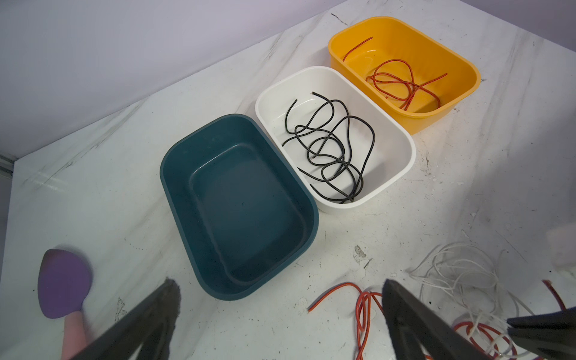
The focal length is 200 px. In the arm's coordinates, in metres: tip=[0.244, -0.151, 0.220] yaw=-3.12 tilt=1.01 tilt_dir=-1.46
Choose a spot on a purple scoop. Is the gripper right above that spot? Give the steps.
Purple scoop: pixel (64, 278)
Spot straight below the gripper: (301, 302)
Offset right in the image ≈ -0.356 m
Offset up in the image ≈ 0.032 m
Image right, in the arm's axes = (cos(yaw), sin(yaw)) = (cos(-3.12), sin(-3.12)) = (-1.000, -0.022)
Image up, in the arm's axes = (-sin(yaw), cos(yaw)) = (0.022, -1.000)
Move = offset right · image right + offset up · image up = -0.356 · (-1.000, -0.022) + 0.032 · (0.022, -1.000) = (0.357, -0.024) m
Goal = tip + move = (0.244, -0.151) + (0.357, -0.024) = (0.601, -0.175) m
Length of the move = √(0.357² + (-0.024)²) = 0.358 m
Lined up (within 0.02 m)? 0.358 ≥ 0.02, so no
